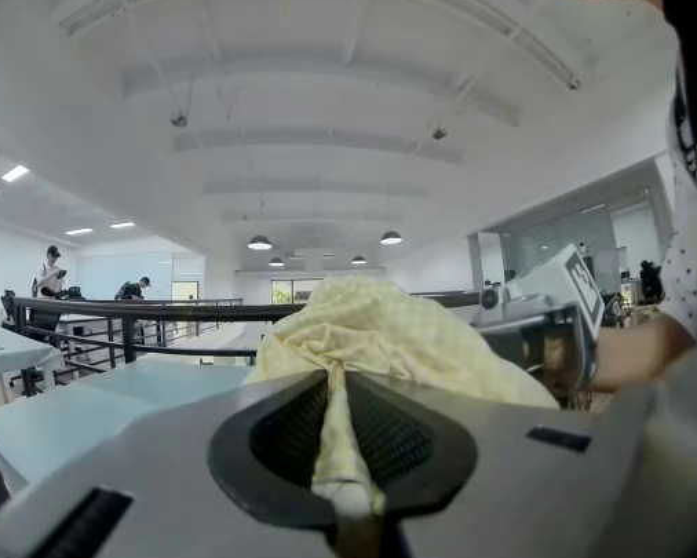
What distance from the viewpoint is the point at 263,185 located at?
13.936ft

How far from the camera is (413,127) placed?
2997 millimetres

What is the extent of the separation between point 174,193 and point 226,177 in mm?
1220

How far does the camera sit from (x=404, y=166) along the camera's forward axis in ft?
13.25

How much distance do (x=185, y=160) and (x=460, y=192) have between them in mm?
5870

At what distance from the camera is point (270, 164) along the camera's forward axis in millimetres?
3693

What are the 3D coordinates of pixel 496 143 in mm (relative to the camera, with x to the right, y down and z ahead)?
(2842, -2501, 3052)

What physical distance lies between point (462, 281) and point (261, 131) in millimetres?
5123

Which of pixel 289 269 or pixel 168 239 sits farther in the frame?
pixel 289 269

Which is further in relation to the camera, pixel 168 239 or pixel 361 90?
pixel 168 239

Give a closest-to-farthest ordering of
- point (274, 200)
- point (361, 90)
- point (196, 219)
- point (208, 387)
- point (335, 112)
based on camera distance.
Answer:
point (208, 387), point (361, 90), point (335, 112), point (196, 219), point (274, 200)

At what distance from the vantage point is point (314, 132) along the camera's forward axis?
310.8 centimetres

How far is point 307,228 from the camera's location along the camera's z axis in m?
6.12

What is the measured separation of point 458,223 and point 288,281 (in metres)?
5.12

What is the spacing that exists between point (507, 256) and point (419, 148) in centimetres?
347.8

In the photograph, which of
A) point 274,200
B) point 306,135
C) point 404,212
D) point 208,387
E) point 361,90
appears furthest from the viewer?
point 404,212

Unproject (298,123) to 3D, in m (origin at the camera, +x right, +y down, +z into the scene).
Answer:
(-0.783, -2.524, 2.799)

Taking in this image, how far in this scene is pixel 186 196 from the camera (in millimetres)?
3415

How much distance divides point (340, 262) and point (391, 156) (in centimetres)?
385.4

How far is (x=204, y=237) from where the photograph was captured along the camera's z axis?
442.6 centimetres

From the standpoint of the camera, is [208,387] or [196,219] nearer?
[208,387]

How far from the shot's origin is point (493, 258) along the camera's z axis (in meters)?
4.64

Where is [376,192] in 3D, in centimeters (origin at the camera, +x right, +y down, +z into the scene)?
(72.8, -217.6, 495.3)
